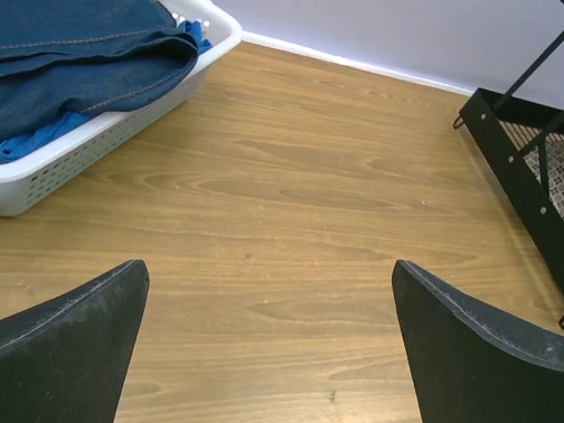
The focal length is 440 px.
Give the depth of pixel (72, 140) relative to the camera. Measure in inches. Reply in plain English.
I'd say 13 inches.
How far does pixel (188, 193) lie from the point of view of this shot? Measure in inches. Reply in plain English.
I'd estimate 18 inches.
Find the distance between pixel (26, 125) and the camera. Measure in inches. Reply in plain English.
It's about 13 inches away.
